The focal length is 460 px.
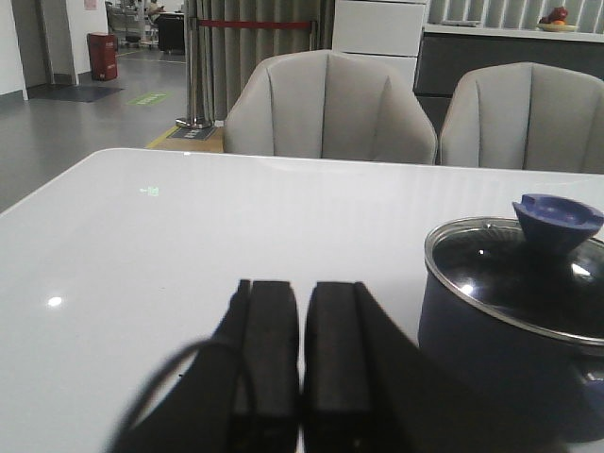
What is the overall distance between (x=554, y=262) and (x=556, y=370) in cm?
7.9

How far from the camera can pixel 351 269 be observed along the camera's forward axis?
51.1cm

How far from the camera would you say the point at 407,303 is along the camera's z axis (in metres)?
0.45

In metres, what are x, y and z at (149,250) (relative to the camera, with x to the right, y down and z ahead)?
(-0.174, 0.051, 0.527)

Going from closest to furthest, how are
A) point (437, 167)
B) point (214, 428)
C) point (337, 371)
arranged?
point (214, 428) → point (337, 371) → point (437, 167)

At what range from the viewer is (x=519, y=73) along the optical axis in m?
1.15

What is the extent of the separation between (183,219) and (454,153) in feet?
2.29

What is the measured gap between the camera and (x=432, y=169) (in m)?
0.85

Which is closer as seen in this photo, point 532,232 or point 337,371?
point 337,371

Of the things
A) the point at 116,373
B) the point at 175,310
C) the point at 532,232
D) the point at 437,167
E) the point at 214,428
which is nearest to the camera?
the point at 214,428

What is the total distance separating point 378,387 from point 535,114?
1.24 metres

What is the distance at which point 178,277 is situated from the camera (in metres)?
0.48

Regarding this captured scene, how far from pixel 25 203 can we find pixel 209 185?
24.5 cm

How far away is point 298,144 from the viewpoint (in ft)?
3.76

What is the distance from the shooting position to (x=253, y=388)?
0.260 ft

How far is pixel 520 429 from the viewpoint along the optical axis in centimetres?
6.2

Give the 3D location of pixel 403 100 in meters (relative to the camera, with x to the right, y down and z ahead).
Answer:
(0.236, -0.247, 1.088)

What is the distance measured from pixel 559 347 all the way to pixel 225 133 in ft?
2.84

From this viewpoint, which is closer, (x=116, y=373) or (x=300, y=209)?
(x=116, y=373)

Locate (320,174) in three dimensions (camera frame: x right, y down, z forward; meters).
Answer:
(0.031, -0.055, 0.800)

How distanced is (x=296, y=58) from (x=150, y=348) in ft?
2.94

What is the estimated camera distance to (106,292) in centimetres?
44.7

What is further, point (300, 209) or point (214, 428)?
point (300, 209)
